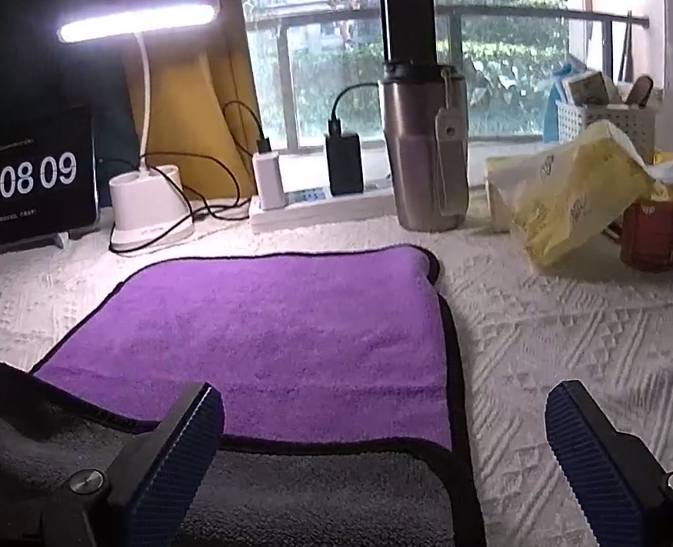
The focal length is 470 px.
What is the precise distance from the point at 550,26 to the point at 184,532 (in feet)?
7.977

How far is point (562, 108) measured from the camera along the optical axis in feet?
1.589

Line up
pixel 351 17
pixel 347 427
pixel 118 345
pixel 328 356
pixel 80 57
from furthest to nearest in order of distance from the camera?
pixel 351 17 > pixel 80 57 > pixel 118 345 > pixel 328 356 > pixel 347 427

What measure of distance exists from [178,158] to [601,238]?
492 mm

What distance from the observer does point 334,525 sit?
15.5 cm

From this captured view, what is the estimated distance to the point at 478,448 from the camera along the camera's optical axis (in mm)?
206

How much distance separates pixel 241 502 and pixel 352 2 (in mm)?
1998

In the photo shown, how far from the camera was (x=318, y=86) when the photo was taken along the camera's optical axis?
6.587ft

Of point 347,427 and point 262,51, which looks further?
point 262,51

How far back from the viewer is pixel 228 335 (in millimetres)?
323

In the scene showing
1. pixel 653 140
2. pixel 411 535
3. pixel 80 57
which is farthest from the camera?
pixel 80 57

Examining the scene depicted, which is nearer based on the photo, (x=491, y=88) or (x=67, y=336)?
(x=67, y=336)

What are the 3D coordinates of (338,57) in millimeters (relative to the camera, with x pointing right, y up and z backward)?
(-8, 944, -1932)

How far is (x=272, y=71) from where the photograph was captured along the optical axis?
6.552ft

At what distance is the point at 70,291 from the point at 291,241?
0.236 meters

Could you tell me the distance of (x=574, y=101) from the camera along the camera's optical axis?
1.445ft

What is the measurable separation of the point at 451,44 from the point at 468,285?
1856 mm

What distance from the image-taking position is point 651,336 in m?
0.251

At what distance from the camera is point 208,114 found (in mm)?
535

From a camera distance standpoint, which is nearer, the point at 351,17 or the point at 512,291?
the point at 512,291

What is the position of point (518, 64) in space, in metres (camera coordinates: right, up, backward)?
(0.869, 1.020, -2.029)

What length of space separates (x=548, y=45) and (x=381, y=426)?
7.623 feet

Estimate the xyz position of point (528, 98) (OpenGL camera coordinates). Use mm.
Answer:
(938, 871, -2102)
